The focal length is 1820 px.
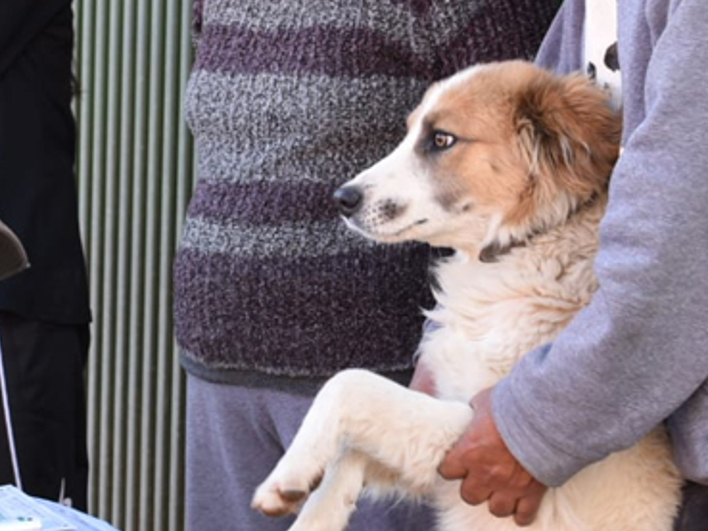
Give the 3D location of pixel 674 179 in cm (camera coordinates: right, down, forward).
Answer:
(31, -8, 181)

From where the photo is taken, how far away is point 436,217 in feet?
8.13

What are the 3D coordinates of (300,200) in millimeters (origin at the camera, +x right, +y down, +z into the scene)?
(-81, -97, 2708)

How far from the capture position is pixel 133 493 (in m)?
4.27

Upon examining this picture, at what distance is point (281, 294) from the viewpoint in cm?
271

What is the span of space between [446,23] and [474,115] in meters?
0.28

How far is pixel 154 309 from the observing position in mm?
4181

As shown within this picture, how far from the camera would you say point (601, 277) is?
1899mm

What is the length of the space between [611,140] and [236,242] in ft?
2.15

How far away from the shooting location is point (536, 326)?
2.40m

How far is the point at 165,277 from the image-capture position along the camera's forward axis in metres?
4.15

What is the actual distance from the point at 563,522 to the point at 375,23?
2.65 feet

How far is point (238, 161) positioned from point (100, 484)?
5.97 ft

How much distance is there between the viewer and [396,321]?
8.97 feet

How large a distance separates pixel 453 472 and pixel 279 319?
705 mm

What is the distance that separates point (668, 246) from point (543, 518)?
1.84 ft

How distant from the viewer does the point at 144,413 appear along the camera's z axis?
167 inches

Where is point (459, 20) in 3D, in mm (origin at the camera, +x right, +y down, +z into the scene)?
(149, -354, 2642)
